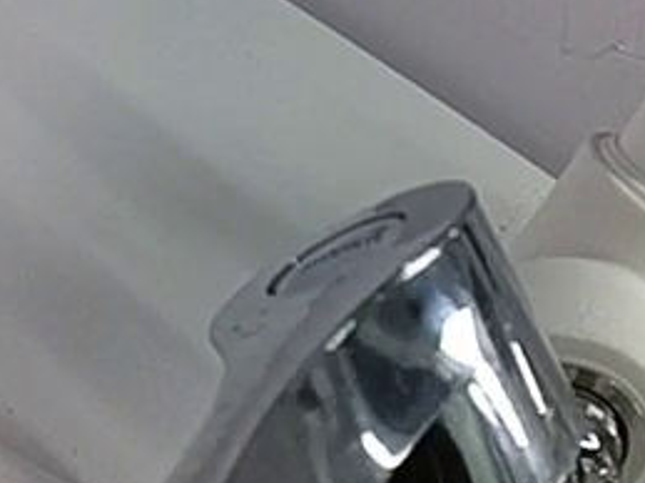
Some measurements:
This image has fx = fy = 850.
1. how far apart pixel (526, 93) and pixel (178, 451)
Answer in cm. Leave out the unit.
47.5
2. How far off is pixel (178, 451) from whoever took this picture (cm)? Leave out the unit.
29.1
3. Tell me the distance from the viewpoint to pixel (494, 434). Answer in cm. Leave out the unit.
8.5
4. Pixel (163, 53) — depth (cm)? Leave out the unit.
53.4
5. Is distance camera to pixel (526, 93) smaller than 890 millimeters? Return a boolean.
True
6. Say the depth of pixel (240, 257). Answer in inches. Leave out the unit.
15.6
